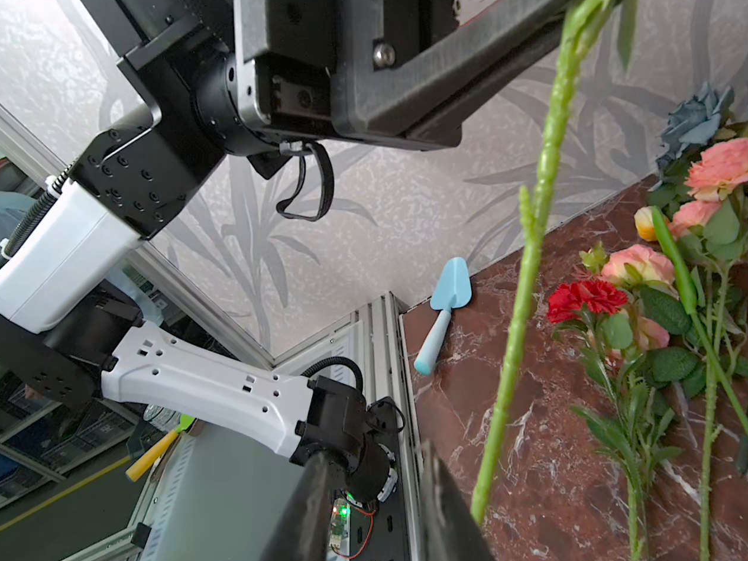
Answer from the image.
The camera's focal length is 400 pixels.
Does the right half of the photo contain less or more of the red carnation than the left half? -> More
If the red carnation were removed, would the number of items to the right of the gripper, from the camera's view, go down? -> Yes
